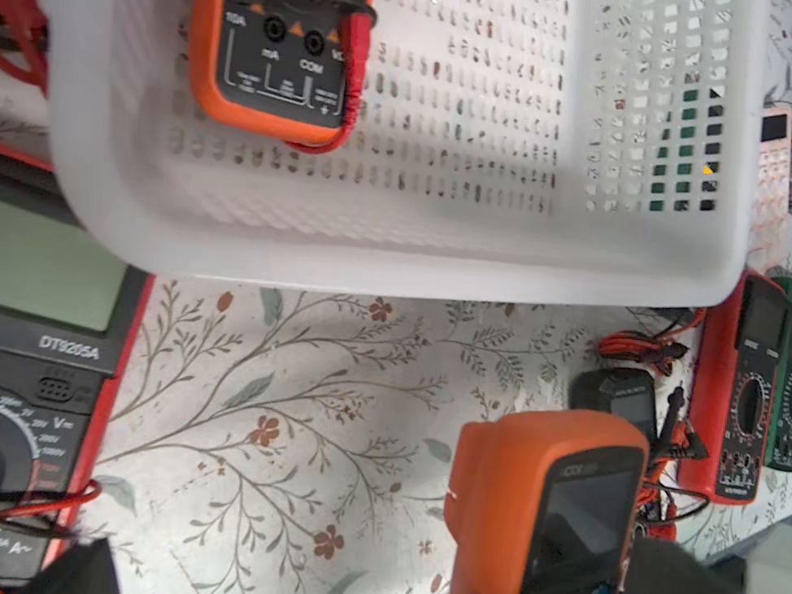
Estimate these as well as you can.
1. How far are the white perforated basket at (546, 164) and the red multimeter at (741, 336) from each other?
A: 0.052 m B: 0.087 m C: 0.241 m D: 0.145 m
C
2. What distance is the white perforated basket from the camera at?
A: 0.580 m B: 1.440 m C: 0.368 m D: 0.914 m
C
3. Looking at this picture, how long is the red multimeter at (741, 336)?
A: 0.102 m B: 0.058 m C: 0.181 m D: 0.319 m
C
